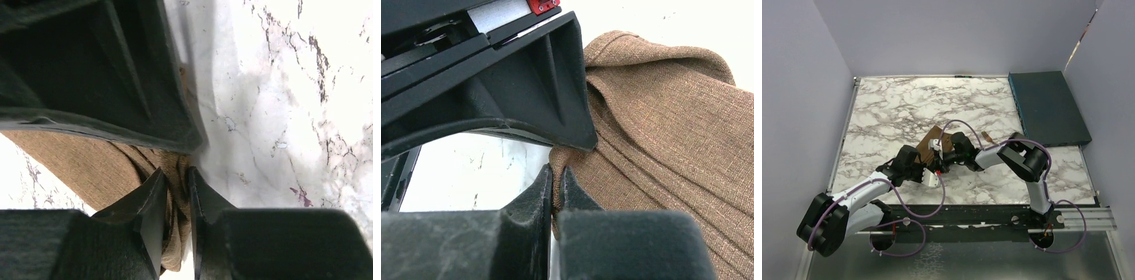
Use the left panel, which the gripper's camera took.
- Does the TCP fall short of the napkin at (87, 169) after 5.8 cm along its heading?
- No
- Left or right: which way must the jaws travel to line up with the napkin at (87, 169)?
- My answer: left.
